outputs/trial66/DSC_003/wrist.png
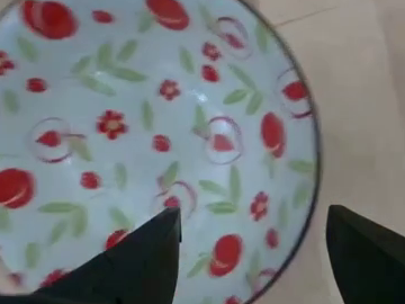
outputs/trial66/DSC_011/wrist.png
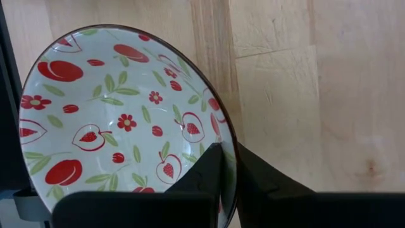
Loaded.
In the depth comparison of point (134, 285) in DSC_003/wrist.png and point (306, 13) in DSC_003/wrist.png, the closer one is point (134, 285) in DSC_003/wrist.png.
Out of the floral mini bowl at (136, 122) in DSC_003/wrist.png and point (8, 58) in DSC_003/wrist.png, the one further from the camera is the floral mini bowl at (136, 122) in DSC_003/wrist.png.
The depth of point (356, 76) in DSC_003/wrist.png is one hundred forty-six millimetres.
